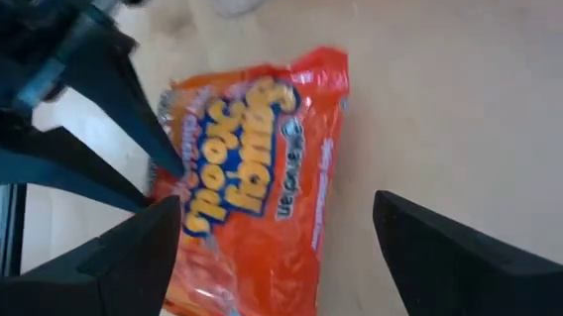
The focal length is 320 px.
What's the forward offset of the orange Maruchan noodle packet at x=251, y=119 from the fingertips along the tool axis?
Roughly 0.060 m ahead of the tips.

